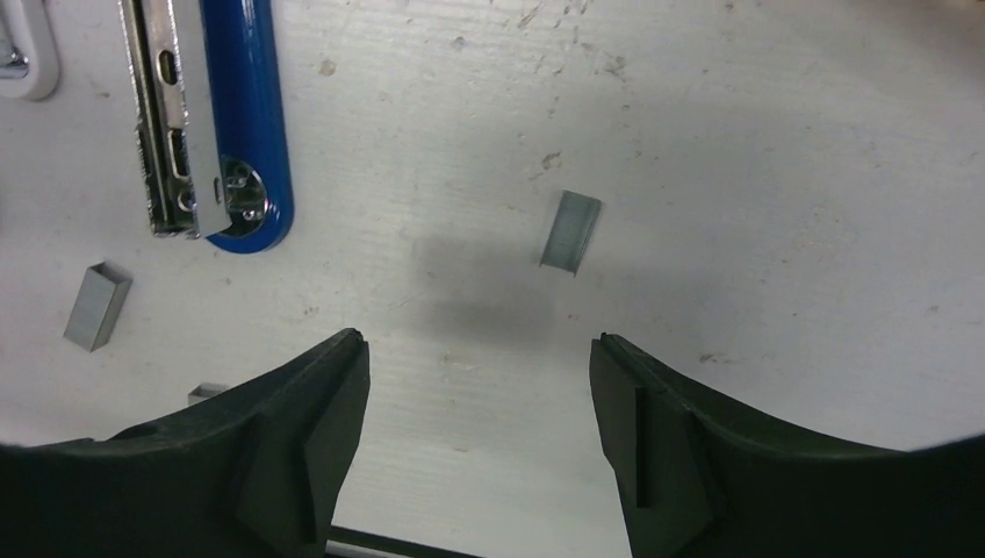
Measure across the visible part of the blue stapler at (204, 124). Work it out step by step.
Real span ≈ 4.2 cm
Edge pixels: (137, 132), (282, 115)
Span in the image = √((282 - 137)² + (132 - 115)²) = 146 px
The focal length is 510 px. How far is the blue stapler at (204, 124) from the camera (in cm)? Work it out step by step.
Depth = focal length × real span / span in the image = 510 × 4.2 / 146 = 14.7 cm
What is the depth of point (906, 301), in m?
0.166
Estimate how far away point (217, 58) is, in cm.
15.3
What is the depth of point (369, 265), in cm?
18.3
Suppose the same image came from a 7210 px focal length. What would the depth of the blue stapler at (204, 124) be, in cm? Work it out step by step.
Depth = focal length × real span / span in the image = 7210 × 4.2 / 146 = 207.4 cm
